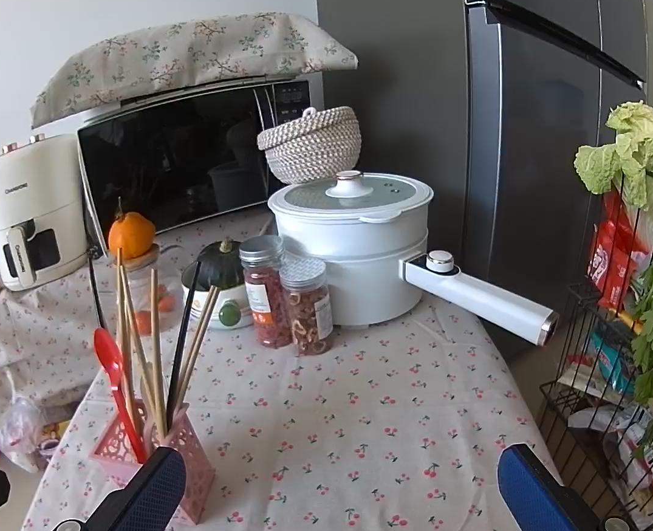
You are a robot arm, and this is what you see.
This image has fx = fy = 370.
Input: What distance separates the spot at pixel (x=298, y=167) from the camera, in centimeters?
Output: 57.5 centimeters
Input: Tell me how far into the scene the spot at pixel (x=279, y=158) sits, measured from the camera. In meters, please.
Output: 0.579 meters
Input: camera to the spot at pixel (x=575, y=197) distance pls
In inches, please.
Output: 28.8 inches
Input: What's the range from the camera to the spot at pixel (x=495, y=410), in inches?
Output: 14.5 inches
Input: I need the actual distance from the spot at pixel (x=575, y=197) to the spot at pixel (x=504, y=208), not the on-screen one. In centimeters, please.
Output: 29.7 centimeters
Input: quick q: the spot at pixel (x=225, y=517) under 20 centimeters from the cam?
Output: no
